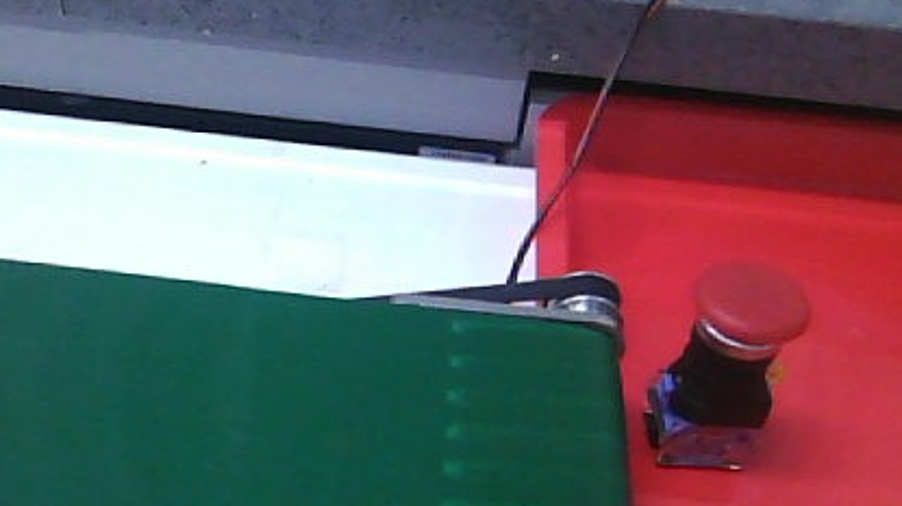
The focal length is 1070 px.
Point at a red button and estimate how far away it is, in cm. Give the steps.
Position in the image: (753, 305)
Endpoints: (696, 302), (807, 302)
Size in pixels = 807 − 696 = 111 px
True size ≈ 3.6 cm
Depth = focal length × true size / size in pixels = 1070 × 3.6 / 111 = 34.7 cm
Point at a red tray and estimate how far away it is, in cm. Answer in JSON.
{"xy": [892, 450], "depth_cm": 41.8}
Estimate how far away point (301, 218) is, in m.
0.504
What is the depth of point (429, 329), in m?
0.355
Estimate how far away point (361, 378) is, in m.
0.340
